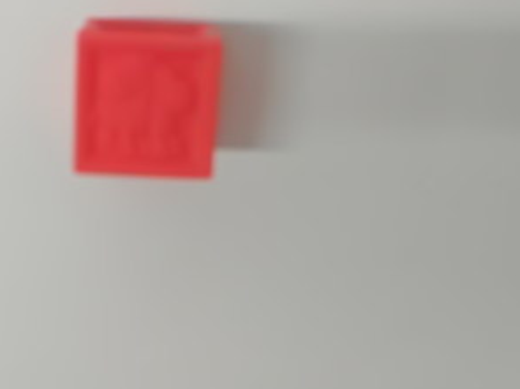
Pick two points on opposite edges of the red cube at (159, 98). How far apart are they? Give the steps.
True size ≈ 5.2 cm
Opposite edges: (77, 94), (216, 102)
Size in pixels = √((216 - 77)² + (102 - 94)²) = 139 px
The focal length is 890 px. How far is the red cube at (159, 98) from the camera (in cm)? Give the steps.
Distance = focal length · true size / size in pixels = 890 · 5.2 / 139 = 33.3 cm
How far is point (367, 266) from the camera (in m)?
0.402
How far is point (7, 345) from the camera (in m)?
0.414
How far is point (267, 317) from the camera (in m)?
0.409
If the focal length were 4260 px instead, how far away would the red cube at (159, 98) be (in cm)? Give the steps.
Distance = focal length · true size / size in pixels = 4260 · 5.2 / 139 = 159.4 cm
